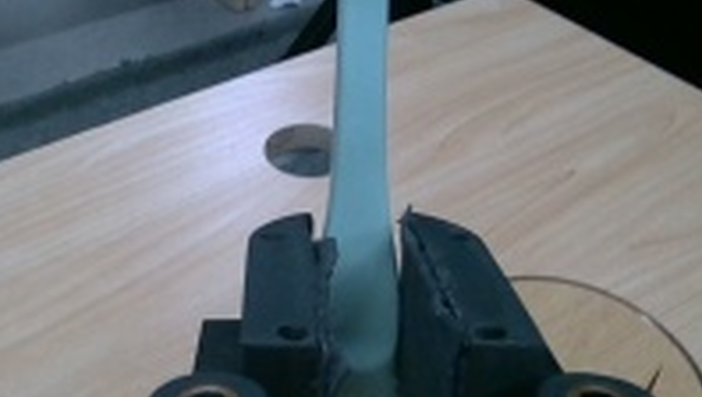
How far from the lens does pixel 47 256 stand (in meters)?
0.360

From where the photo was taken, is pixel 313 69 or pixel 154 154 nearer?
pixel 154 154

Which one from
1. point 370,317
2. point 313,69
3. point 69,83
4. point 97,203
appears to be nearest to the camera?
point 370,317

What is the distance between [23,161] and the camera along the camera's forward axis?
413 millimetres

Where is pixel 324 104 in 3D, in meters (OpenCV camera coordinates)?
(-0.018, -0.057, 0.475)

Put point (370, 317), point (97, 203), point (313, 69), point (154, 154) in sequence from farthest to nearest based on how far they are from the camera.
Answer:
point (313, 69) → point (154, 154) → point (97, 203) → point (370, 317)

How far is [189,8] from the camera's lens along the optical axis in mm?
1784

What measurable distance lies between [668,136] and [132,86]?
129.7 centimetres

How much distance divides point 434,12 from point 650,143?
186mm

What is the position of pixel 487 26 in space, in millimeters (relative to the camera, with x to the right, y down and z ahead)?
(95, -121, 563)

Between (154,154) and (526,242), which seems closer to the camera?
(526,242)

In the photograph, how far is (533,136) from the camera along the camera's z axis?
46.6 cm

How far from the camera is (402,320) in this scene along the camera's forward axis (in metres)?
0.106

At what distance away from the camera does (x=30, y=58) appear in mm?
1574

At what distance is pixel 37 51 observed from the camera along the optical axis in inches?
62.94

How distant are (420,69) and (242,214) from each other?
18.1cm

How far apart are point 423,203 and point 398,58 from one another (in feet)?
0.479

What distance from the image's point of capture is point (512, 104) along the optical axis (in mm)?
490

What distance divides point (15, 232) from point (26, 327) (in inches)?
2.55

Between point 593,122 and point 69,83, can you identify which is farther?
point 69,83

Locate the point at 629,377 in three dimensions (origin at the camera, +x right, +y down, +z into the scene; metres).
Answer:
(0.082, 0.054, 0.235)

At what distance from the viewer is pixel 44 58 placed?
1578 mm

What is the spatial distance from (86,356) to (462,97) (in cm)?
28.3
